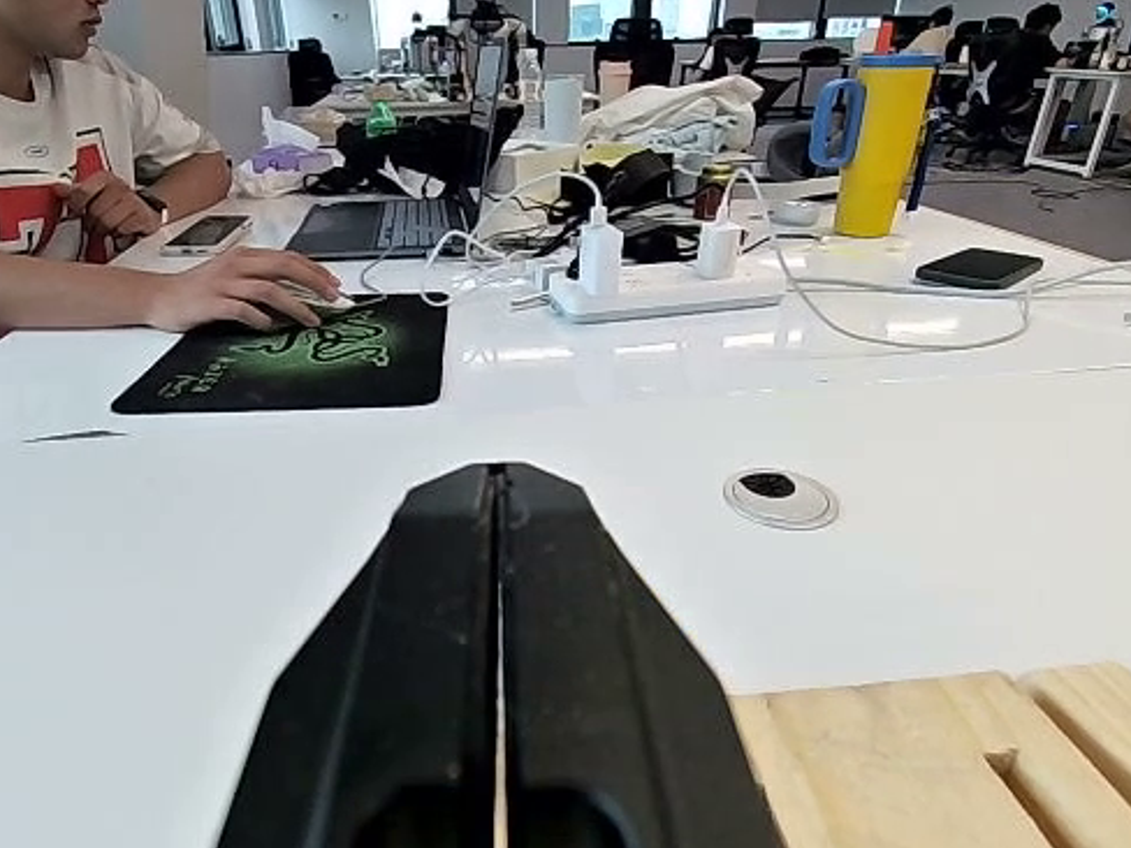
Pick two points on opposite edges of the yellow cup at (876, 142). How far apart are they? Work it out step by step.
Real size: about 12.2 cm
Edges: (814, 129), (916, 152)
Apparent size = sqrt((916 - 814)^2 + (152 - 129)^2) = 105 px
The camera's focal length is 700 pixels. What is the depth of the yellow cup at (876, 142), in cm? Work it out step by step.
Depth = focal length * real size / apparent size = 700 * 12.2 / 105 = 81.3 cm
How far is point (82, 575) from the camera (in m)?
0.35
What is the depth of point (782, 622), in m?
0.30
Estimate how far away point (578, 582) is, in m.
0.07
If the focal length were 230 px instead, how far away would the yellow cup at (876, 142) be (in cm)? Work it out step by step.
Depth = focal length * real size / apparent size = 230 * 12.2 / 105 = 26.7 cm
